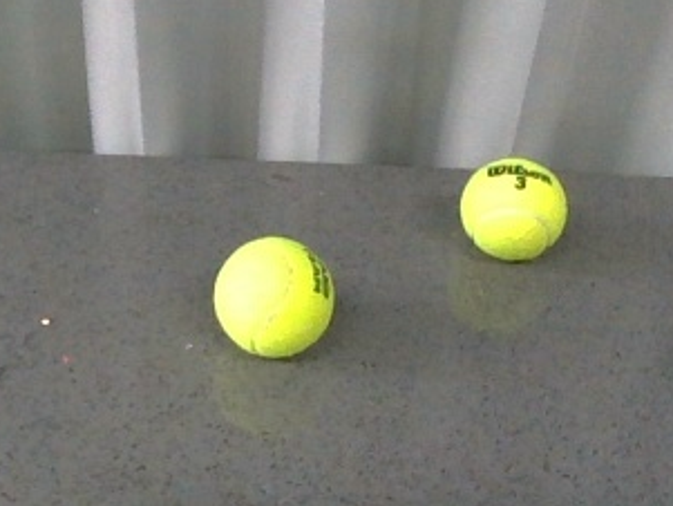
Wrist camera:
Query: So which is further, the point at 669,135 or the point at 517,209?
Result: the point at 669,135
Query: If I'm looking through this camera, how far away is the point at 642,99? Report lengths in centimeters.
Result: 71.5 cm
Query: How much larger is the depth of the point at 110,177 than that of the point at 144,357? Report lengths in centimeters.
Result: 15.8 cm
